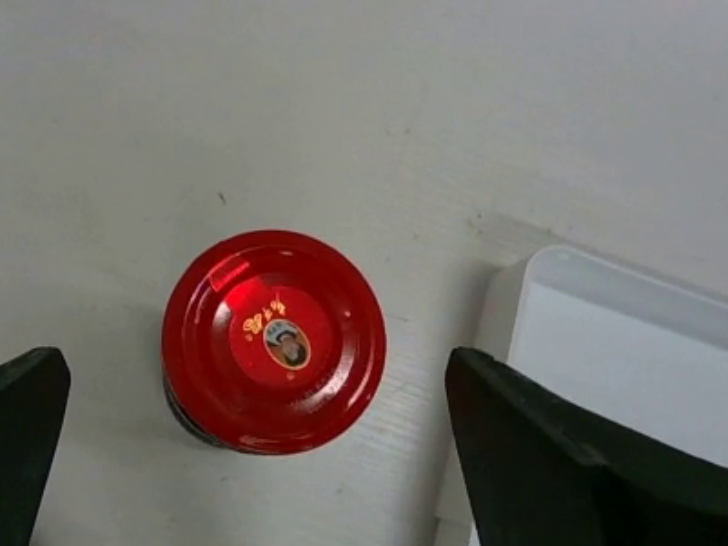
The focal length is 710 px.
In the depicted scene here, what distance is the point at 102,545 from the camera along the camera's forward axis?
0.296 m

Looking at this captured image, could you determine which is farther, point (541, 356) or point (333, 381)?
point (541, 356)

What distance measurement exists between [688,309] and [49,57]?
1.120ft

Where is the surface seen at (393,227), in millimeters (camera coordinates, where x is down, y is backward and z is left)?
(-23, -367, -14)

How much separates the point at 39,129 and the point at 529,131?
25.8cm

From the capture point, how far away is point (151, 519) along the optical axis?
304 millimetres

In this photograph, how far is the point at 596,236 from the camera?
1.308 feet

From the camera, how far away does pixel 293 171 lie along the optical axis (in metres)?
0.360

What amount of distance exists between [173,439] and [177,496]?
25 mm

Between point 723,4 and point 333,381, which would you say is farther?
point 723,4

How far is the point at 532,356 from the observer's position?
370 mm

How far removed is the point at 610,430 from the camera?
10.1cm

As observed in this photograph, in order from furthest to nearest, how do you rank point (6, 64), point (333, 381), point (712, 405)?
point (712, 405) > point (6, 64) > point (333, 381)

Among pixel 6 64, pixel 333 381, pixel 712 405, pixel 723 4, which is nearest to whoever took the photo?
pixel 333 381

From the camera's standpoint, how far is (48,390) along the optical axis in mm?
132

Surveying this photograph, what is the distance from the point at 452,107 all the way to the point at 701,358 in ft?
0.616

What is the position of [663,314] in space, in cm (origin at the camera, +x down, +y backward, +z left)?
(2.2, -38.1, -15.2)

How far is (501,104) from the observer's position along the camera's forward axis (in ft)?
1.319

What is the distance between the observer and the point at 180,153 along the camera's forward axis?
0.346 meters

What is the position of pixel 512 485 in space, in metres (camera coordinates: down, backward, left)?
(0.033, -0.114, -0.023)

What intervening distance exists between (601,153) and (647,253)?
0.060 metres

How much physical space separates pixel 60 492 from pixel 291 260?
0.571 ft

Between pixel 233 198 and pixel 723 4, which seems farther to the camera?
pixel 723 4
